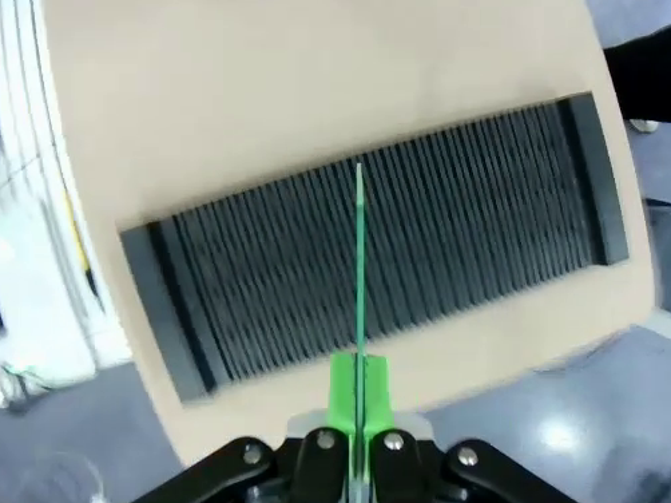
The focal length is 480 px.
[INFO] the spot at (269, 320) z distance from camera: 452 mm.
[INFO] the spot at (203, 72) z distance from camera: 443 mm.
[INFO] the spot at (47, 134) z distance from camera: 566 mm.
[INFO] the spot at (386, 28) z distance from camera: 446 mm.
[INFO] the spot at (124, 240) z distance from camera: 414 mm.
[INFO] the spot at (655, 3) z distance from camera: 1322 mm.
